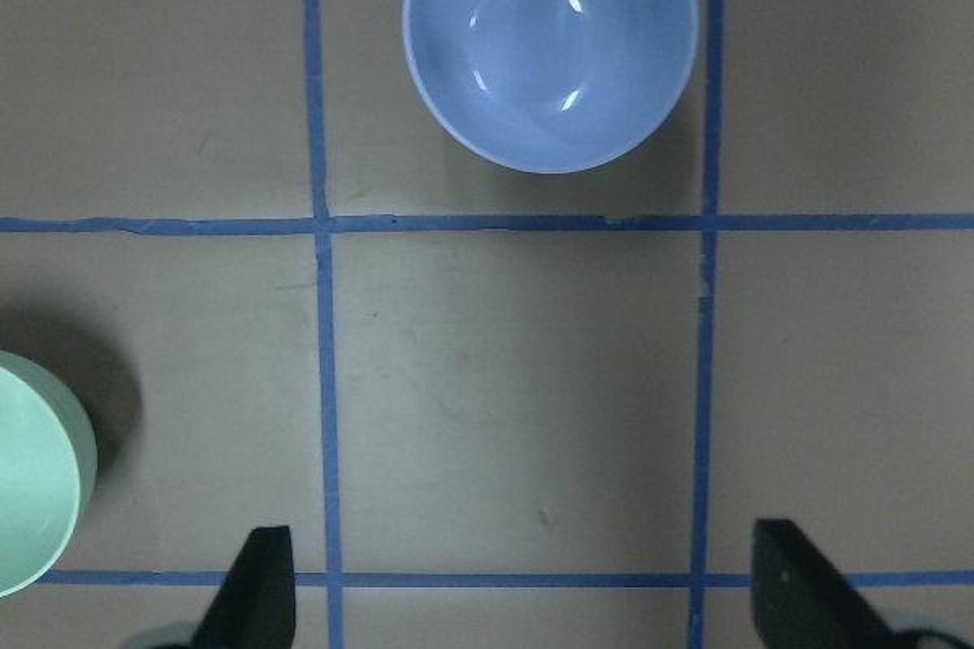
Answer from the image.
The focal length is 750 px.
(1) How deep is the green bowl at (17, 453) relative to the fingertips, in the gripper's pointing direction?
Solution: It's 12.5 in.
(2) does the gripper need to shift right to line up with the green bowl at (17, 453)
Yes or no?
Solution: No.
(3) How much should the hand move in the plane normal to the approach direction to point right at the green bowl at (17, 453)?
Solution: The gripper should go 11.9 in to the left and 3.9 in down.
